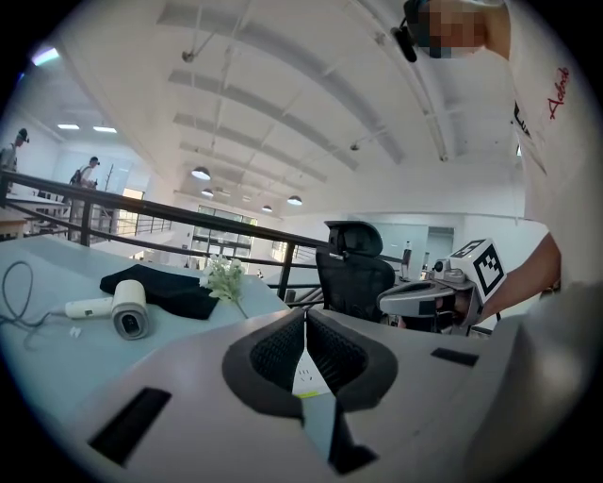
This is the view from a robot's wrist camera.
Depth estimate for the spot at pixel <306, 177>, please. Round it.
5.6m
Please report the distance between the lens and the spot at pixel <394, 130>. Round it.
2.4m
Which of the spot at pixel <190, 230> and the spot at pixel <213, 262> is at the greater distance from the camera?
the spot at pixel <190, 230>
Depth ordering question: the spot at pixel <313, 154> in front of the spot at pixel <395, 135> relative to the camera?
no
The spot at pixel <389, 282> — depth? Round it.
0.5m
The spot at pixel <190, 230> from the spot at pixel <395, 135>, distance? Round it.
9.0m
